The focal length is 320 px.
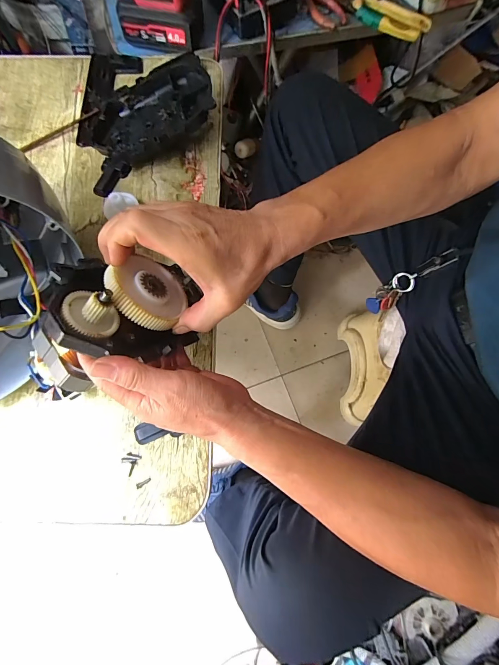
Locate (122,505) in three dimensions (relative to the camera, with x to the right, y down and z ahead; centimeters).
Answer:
(-13.8, 18.8, 34.7)

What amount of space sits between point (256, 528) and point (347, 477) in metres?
0.149

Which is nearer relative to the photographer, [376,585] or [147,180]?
[376,585]

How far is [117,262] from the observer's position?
0.839 ft

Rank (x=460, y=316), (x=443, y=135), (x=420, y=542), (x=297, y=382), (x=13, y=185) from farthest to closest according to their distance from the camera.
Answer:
(x=297, y=382)
(x=460, y=316)
(x=443, y=135)
(x=13, y=185)
(x=420, y=542)

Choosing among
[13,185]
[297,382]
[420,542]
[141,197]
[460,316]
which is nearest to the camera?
[420,542]

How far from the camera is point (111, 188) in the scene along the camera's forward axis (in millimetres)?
455

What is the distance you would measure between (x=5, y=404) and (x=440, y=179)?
0.537m

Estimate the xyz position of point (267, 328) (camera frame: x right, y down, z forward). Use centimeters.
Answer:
(4.9, -1.1, 88.6)

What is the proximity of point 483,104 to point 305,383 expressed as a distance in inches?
26.14

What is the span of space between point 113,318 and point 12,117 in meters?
0.456

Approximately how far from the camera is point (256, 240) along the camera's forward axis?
0.278m

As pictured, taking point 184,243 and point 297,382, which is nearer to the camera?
point 184,243

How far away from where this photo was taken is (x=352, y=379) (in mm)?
765

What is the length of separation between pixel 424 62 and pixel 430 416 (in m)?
0.939

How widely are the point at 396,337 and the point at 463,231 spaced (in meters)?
0.209

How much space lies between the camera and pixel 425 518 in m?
0.254

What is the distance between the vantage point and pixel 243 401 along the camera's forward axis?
0.955 ft

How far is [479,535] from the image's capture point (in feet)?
0.826

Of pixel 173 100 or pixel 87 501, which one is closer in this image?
pixel 87 501

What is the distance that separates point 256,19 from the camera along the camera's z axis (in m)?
0.531

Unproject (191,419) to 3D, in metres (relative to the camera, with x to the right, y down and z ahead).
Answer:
(-0.047, 0.072, 0.262)

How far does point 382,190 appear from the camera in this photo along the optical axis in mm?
312
